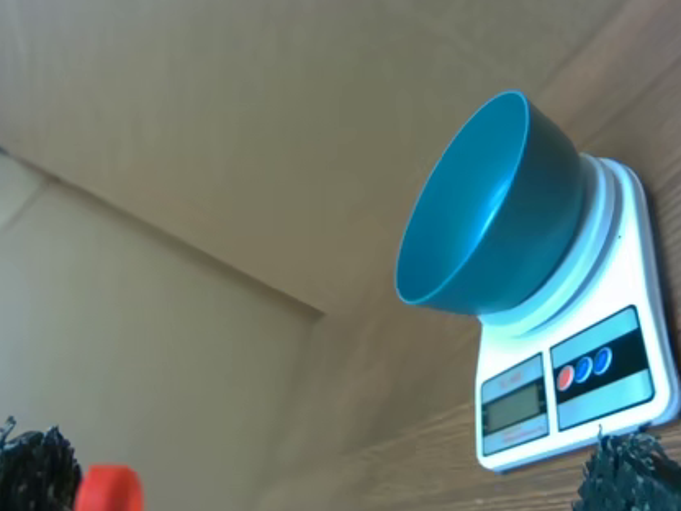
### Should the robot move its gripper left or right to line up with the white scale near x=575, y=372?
right

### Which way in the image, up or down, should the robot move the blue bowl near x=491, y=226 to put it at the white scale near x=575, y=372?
down

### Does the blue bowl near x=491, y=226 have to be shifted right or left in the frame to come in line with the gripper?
left

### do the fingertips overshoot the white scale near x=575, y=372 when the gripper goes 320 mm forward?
yes

